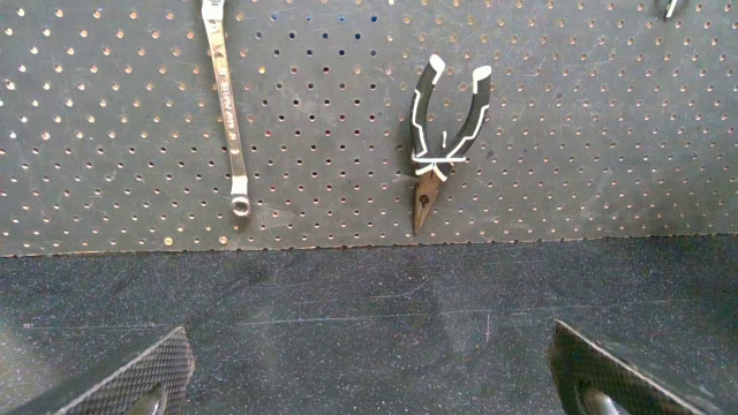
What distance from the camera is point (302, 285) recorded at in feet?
1.076

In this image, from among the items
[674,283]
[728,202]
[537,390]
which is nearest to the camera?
[537,390]

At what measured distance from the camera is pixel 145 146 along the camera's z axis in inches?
12.56

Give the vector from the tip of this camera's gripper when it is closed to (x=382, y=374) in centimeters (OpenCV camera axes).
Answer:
(1.4, 7.8, 15.9)

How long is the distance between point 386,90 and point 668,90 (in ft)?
0.837

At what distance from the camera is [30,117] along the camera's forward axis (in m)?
0.301

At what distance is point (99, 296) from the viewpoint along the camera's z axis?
1.018 ft

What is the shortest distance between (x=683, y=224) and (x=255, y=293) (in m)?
0.447

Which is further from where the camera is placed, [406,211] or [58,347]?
[406,211]

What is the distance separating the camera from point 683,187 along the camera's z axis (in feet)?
1.242

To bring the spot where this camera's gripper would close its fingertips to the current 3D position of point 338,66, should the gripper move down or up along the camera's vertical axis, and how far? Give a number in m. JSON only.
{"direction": "up", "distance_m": 0.151}

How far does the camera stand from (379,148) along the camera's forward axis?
1.101 feet

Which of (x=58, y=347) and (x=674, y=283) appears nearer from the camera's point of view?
(x=58, y=347)

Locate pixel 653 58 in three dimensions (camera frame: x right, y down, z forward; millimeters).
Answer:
(252, -130, 319)

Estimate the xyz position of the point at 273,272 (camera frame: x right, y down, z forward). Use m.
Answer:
(-0.079, 0.058, 0.341)

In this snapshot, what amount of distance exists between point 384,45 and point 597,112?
0.205 meters

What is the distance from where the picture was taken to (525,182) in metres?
0.362

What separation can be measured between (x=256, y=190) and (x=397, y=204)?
0.435 feet

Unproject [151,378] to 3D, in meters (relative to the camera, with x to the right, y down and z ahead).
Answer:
(-0.048, 0.039, 0.084)

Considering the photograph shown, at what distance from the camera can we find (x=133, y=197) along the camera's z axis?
1.107 feet

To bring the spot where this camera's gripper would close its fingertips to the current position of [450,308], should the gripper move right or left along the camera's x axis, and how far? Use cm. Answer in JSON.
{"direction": "right", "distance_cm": 7.3}

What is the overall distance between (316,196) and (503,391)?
217 millimetres

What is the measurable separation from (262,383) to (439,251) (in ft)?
0.671

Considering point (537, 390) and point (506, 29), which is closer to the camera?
point (537, 390)

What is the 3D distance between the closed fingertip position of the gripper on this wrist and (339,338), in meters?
0.195

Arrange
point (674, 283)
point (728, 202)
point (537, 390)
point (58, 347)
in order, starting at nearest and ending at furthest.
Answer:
point (537, 390)
point (58, 347)
point (674, 283)
point (728, 202)

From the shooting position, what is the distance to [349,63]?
30.4 centimetres
